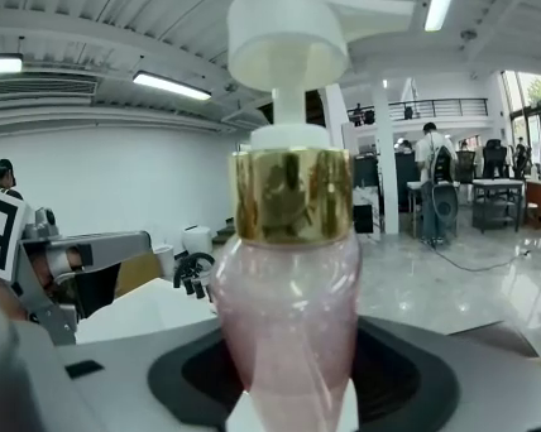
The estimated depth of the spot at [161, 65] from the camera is 1.94 meters.
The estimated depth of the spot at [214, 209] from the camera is 4.31 meters.
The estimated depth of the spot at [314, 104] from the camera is 3.39 meters.
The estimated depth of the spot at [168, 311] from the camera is 0.92 meters.
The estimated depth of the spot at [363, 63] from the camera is 2.21 meters.
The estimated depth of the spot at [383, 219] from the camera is 2.74 meters.
